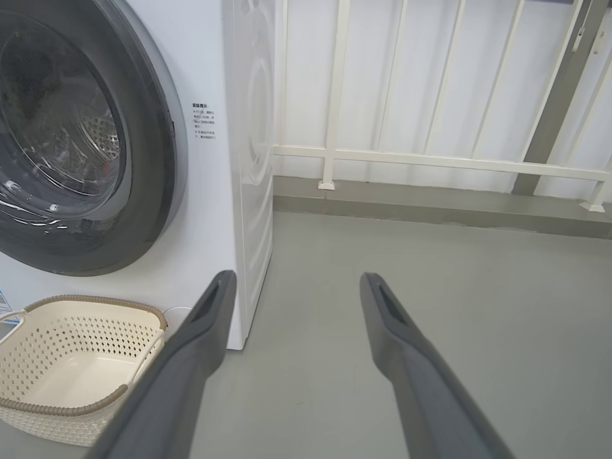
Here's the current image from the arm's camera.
[request] How far is the white railing at column 454, row 159 from me, looking through this camera, in m?
[reply] 1.153
[request] what is distance of the spot at column 567, row 90 to the camera
I need it in m.
[reply] 1.081
[request] is the camera less than 2 metres away from the spot at column 477, row 145
Write 1 for yes and 0 for no.
[reply] 1
[request] Looking at this photo, what's the depth of the spot at column 382, row 167, in m?
[reply] 1.288
[request] distance camera the spot at column 363, row 222
I need it in m.
[reply] 1.189
